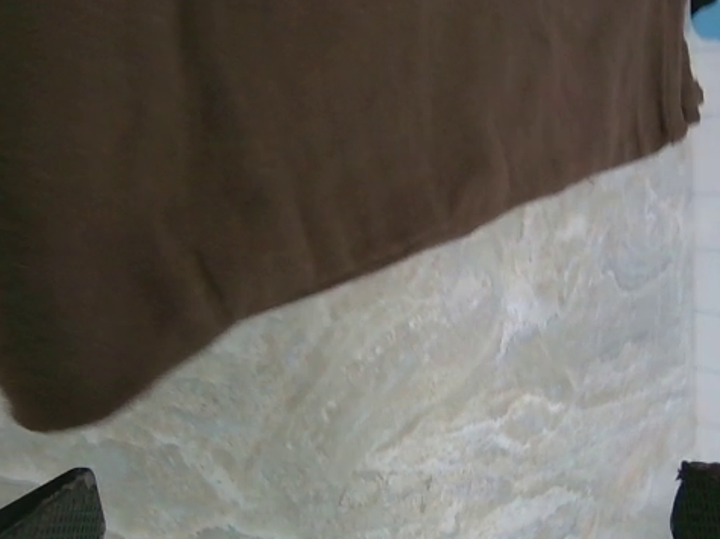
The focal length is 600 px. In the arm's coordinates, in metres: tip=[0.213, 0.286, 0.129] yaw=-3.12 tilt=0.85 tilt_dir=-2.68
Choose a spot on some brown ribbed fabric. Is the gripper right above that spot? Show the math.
Brown ribbed fabric: at (212, 117)
Spot straight below the gripper: (110, 370)
Offset right in the image ≈ 0.038 m
Offset up in the image ≈ 0.075 m
Image right, in the arm's axes = (cos(yaw), sin(yaw)) = (cos(-3.12), sin(-3.12)) = (-1.000, -0.022)
Image up, in the arm's axes = (-sin(yaw), cos(yaw)) = (0.022, -1.000)
Move = offset right * image right + offset up * image up = 0.038 * (-1.000, -0.022) + 0.075 * (0.022, -1.000) = (-0.036, -0.076) m
New position = tip + move = (0.213, 0.286) + (-0.036, -0.076) = (0.177, 0.210) m
Length of the move = sqrt((-0.036)^2 + (-0.076)^2) = 0.084 m
Lined up (within 0.02 m)? 0.084 >= 0.02, so no
